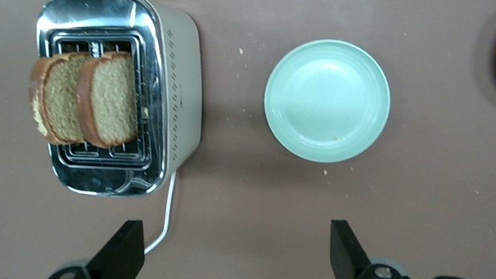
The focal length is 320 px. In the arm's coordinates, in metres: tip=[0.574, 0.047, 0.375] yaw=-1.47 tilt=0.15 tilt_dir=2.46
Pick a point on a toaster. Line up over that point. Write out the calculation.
Toaster: at (97, 20)
Spot straight below the gripper: (275, 101)
Gap right in the picture ~ -0.189 m
Gap up in the picture ~ 0.123 m
Picture right, in the arm's axes = (cos(yaw), sin(yaw)) = (cos(-1.47), sin(-1.47)) = (0.101, -0.995)
Picture up, in the arm's axes = (-sin(yaw), cos(yaw)) = (0.995, 0.101)
Move = gap right * picture right + gap up * picture up = -0.189 * (0.101, -0.995) + 0.123 * (0.995, 0.101) = (0.103, 0.200) m
New position = tip + move = (0.574, 0.047) + (0.103, 0.200) = (0.677, 0.247) m
Distance to move = sqrt(0.103**2 + 0.200**2) = 0.225 m
Lined up already (within 0.02 m)? 0.225 >= 0.02, so no
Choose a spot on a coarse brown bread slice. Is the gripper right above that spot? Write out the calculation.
Coarse brown bread slice: at (106, 106)
Spot straight below the gripper: (275, 101)
Gap right in the picture ~ -0.175 m
Gap up in the picture ~ 0.029 m
Picture right, in the arm's axes = (cos(yaw), sin(yaw)) = (cos(-1.47), sin(-1.47)) = (0.101, -0.995)
Picture up, in the arm's axes = (-sin(yaw), cos(yaw)) = (0.995, 0.101)
Move = gap right * picture right + gap up * picture up = -0.175 * (0.101, -0.995) + 0.029 * (0.995, 0.101) = (0.011, 0.177) m
New position = tip + move = (0.574, 0.047) + (0.011, 0.177) = (0.585, 0.224) m
Distance to move = sqrt(0.011**2 + 0.177**2) = 0.177 m
Lined up (within 0.02 m)? 0.177 >= 0.02, so no
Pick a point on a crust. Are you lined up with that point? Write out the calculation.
Crust: at (85, 107)
Spot straight below the gripper: (275, 101)
Gap right in the picture ~ -0.184 m
Gap up in the picture ~ 0.033 m
Picture right, in the arm's axes = (cos(yaw), sin(yaw)) = (cos(-1.47), sin(-1.47)) = (0.101, -0.995)
Picture up, in the arm's axes = (-sin(yaw), cos(yaw)) = (0.995, 0.101)
Move = gap right * picture right + gap up * picture up = -0.184 * (0.101, -0.995) + 0.033 * (0.995, 0.101) = (0.014, 0.186) m
New position = tip + move = (0.574, 0.047) + (0.014, 0.186) = (0.588, 0.233) m
Distance to move = sqrt(0.014**2 + 0.186**2) = 0.187 m
Lined up (within 0.02 m)? 0.187 >= 0.02, so no
